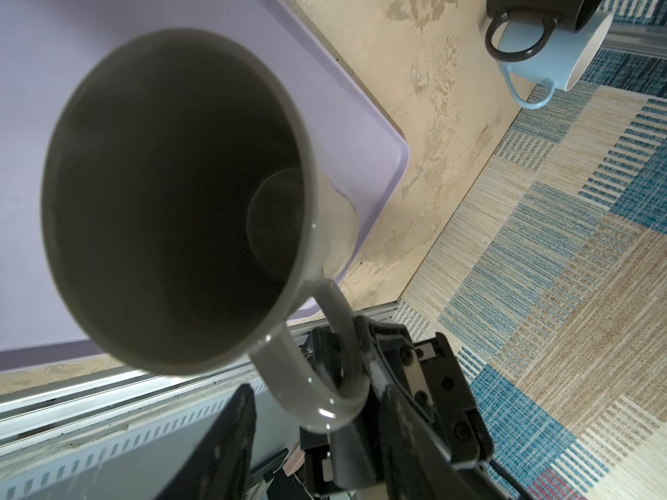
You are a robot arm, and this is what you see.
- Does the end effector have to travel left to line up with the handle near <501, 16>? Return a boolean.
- false
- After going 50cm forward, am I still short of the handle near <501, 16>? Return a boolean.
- false
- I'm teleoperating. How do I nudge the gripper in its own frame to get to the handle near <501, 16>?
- right by 21.4cm, then up by 16.3cm, then forward by 34.8cm
